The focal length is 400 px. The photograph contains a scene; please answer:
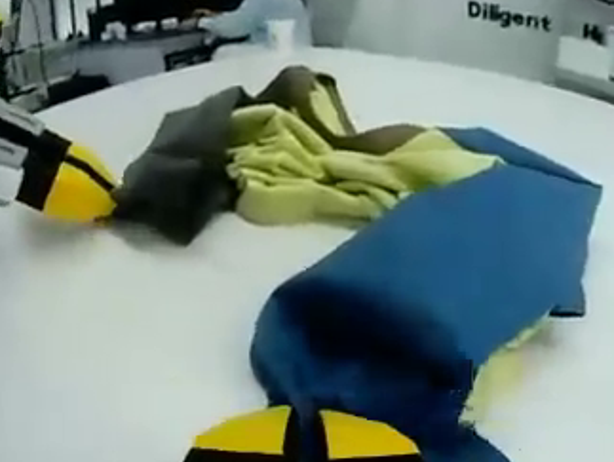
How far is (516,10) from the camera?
1932 mm

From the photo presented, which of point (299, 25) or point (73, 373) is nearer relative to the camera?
point (73, 373)

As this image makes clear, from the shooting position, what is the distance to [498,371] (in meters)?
0.142

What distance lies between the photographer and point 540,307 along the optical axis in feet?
0.421

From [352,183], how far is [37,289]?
0.630 ft

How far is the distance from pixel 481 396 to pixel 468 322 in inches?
1.62

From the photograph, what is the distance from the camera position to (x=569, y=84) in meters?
1.684

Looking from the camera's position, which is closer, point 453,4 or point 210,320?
point 210,320

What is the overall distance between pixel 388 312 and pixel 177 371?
8.6 centimetres

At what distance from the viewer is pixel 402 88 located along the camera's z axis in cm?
58.3

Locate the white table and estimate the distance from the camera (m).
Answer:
[10,360], 0.141 m

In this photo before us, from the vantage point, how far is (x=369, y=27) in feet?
7.567

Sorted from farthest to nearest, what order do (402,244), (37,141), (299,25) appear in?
1. (299,25)
2. (37,141)
3. (402,244)

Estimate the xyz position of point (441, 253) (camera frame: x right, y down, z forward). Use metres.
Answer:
(0.046, 0.008, 0.131)

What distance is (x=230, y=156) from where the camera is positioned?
0.827 ft

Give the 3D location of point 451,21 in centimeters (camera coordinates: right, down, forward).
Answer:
(92.2, -132.0, 219.0)

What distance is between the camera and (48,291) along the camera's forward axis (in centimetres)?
18.3

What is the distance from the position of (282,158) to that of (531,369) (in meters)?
0.177
